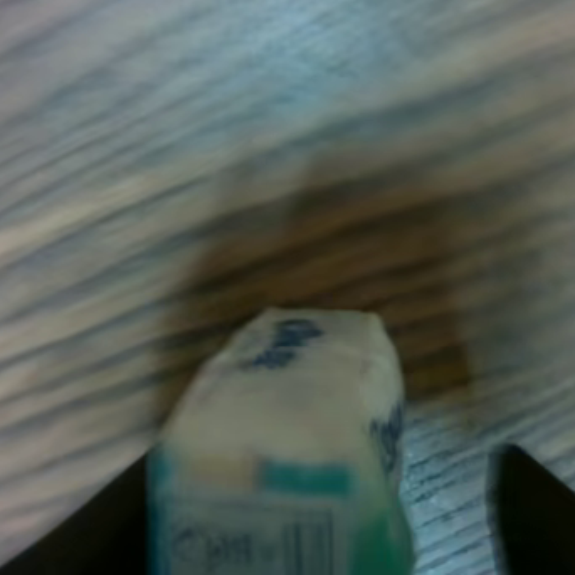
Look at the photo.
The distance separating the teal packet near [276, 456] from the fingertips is 4.0cm.
